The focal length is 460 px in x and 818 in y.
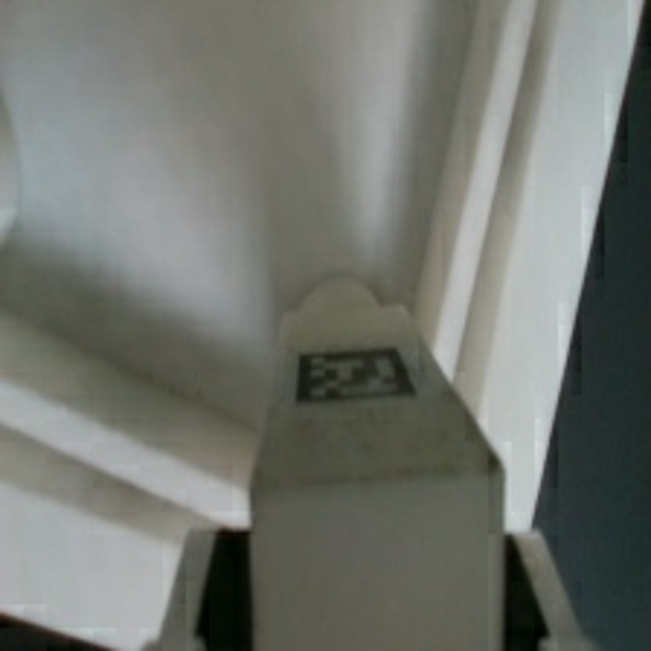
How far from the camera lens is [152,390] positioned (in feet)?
0.446

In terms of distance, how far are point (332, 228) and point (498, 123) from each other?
48 mm

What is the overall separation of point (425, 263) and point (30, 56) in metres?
0.115

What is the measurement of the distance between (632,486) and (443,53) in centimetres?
10.7

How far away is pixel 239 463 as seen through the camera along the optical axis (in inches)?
5.04

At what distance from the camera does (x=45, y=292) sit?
13.2 cm

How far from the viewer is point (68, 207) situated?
0.425ft

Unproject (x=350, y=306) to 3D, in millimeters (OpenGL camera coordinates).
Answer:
(6, 2, -136)

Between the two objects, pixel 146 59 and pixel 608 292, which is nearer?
pixel 146 59

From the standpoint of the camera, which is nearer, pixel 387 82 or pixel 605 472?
pixel 387 82

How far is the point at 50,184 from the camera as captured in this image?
0.421 feet

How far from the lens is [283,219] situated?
13.4 centimetres

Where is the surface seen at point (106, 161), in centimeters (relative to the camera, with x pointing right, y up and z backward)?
(-6.3, 2.5, -12.9)

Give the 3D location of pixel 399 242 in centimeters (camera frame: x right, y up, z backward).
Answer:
(2.1, 1.3, -13.7)

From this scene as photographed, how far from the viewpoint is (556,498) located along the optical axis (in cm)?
15.6

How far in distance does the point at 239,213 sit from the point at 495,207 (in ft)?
0.230

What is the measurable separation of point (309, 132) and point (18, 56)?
79 millimetres

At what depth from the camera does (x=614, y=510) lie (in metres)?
0.158

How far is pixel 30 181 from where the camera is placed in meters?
0.128

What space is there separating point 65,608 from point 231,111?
86 millimetres
